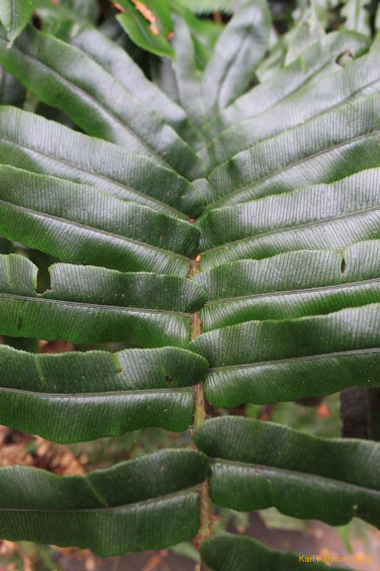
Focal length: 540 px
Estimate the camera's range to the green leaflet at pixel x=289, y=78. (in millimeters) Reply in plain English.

The depth is 293 mm.

